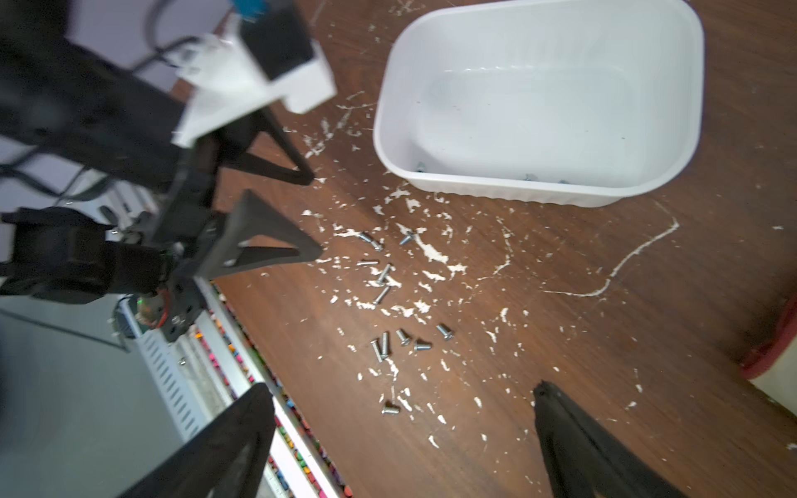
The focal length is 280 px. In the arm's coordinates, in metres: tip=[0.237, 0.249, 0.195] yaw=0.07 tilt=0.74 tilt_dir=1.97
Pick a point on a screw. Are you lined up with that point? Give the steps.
Screw: pixel (386, 334)
Going straight down, the gripper lands at: (456, 343)
Offset right in the picture ≈ -0.071 m
Offset up in the picture ≈ 0.007 m
Picture right, in the arm's axes = (cos(yaw), sin(yaw)) = (cos(0.07), sin(0.07)) = (0.998, 0.070)
Picture up, in the arm's axes = (-sin(yaw), cos(yaw)) = (-0.070, 0.998)
Move = offset right × picture right + offset up × picture up = -0.071 × (0.998, 0.070) + 0.007 × (-0.070, 0.998) = (-0.071, 0.002) m
Target = tip + move = (0.237, 0.249) + (-0.071, 0.002) = (0.166, 0.251) m
Distance to move = √((-0.071)² + 0.002²) = 0.071 m
Lined up (within 0.02 m)? 0.071 ≥ 0.02, so no
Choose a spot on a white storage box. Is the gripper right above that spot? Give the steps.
White storage box: pixel (541, 101)
Going straight down, the gripper lands at: (456, 343)
Offset right in the picture ≈ 0.095 m
Offset up in the picture ≈ 0.225 m
Picture right, in the arm's axes = (cos(yaw), sin(yaw)) = (cos(0.07), sin(0.07)) = (0.998, 0.070)
Picture up, in the arm's axes = (-sin(yaw), cos(yaw)) = (-0.070, 0.998)
Move = offset right × picture right + offset up × picture up = 0.095 × (0.998, 0.070) + 0.225 × (-0.070, 0.998) = (0.079, 0.231) m
Target = tip + move = (0.237, 0.249) + (0.079, 0.231) = (0.316, 0.480) m
Distance to move = √(0.079² + 0.231²) = 0.244 m
Lined up (within 0.02 m)? 0.244 ≥ 0.02, so no
